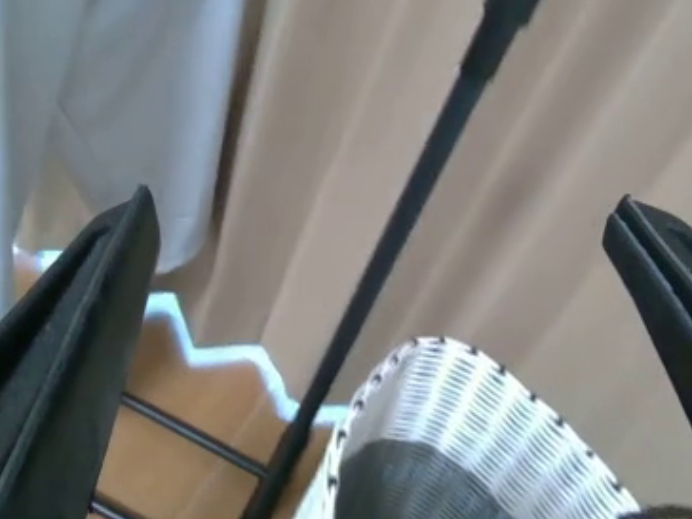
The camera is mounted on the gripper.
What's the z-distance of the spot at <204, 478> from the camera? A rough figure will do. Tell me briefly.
The depth is 83 cm.
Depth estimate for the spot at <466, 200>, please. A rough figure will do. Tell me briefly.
Looks like 76 cm.
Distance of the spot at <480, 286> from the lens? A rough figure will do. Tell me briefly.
Depth: 83 cm.
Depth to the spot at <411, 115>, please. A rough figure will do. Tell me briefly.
72 cm from the camera.
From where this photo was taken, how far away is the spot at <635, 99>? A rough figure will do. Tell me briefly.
I'd say 64 cm.
